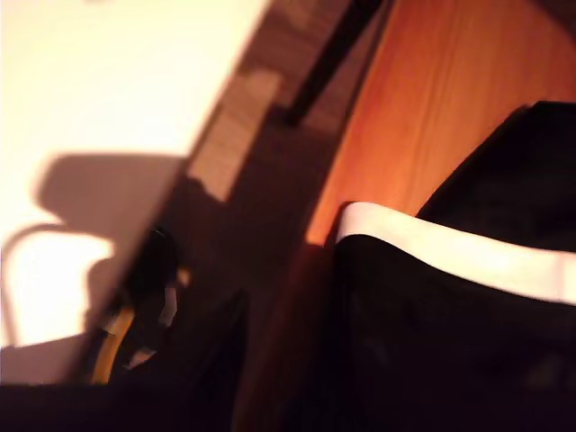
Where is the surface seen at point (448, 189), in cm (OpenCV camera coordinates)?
(9.7, -1.7, 25.7)

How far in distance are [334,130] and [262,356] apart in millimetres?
136

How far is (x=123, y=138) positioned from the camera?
199mm

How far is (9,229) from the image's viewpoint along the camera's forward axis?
175 mm

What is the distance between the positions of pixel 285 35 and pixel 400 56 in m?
0.081

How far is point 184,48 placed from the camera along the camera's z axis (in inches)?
8.69

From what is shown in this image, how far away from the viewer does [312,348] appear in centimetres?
20.9

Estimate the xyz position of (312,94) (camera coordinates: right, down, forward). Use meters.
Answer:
(0.012, -0.074, 0.251)

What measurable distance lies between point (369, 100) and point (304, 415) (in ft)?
0.614

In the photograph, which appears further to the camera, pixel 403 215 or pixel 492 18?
pixel 492 18

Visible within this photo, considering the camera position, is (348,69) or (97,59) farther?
(348,69)

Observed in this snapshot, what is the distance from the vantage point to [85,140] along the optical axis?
0.194 meters

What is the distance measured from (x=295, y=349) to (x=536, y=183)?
18.7 cm

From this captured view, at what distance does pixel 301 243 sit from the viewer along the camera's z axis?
0.223 meters

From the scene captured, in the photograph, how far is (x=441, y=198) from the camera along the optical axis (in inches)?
9.95

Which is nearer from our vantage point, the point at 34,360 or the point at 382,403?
the point at 382,403

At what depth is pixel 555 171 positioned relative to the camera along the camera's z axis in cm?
26.7

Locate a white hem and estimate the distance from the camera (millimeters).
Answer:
[450, 247], 230 millimeters
